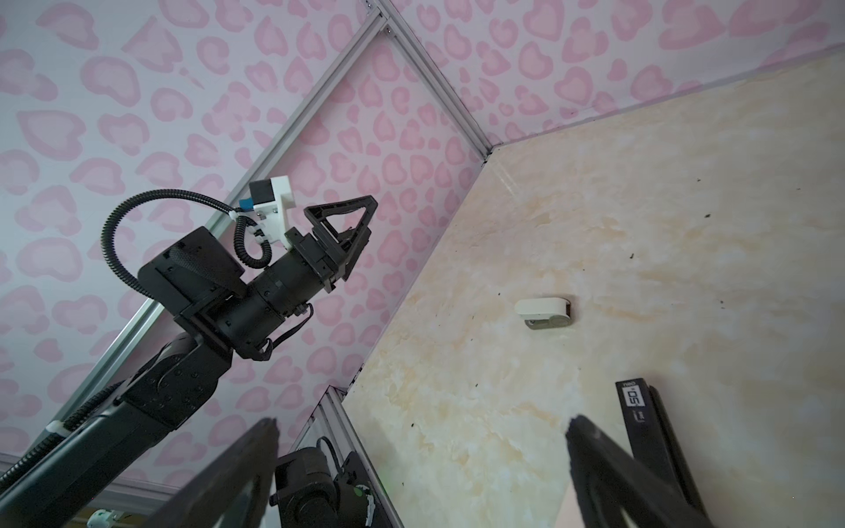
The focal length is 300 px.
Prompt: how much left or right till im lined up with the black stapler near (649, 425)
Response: Approximately 19.1 cm to the right.

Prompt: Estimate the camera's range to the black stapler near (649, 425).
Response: It's about 24.3 cm away.

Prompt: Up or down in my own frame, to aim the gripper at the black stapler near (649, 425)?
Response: You'd move down.

